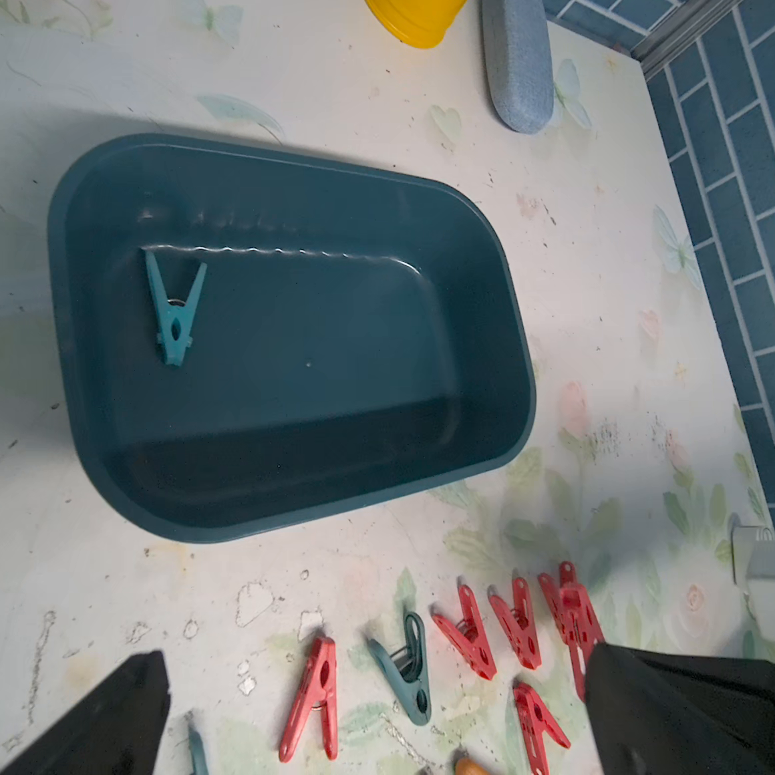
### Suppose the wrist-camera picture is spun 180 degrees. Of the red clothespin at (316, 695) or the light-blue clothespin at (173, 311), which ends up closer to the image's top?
the red clothespin

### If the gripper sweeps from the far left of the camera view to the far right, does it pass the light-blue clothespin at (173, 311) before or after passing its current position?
before

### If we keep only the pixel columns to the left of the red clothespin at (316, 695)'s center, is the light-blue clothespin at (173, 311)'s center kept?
yes

